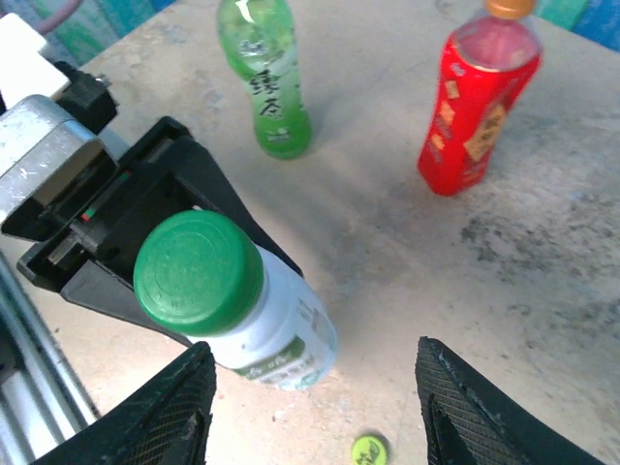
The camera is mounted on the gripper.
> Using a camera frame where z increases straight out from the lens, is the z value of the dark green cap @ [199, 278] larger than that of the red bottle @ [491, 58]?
No
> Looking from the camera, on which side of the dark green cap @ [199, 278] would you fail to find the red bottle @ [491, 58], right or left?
Left
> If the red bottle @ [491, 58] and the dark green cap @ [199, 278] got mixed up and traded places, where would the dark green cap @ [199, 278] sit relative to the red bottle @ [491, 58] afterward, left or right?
Right
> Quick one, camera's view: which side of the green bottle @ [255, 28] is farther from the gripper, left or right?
Left
